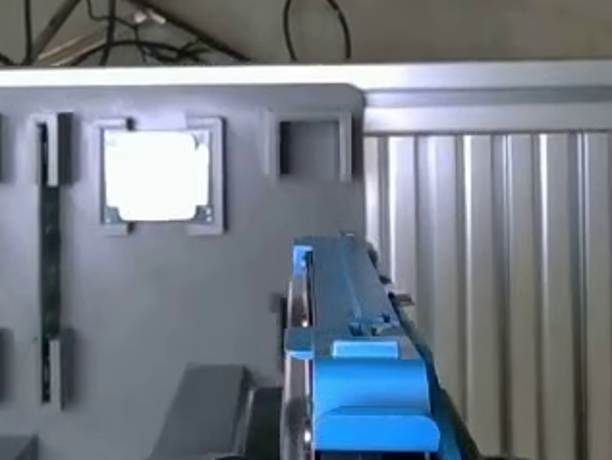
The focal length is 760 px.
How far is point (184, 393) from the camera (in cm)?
34.2
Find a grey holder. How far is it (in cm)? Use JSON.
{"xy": [159, 308], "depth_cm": 38.7}
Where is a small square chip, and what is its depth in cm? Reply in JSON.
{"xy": [153, 176], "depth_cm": 37.3}
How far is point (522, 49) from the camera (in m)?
1.224
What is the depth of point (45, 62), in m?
1.081
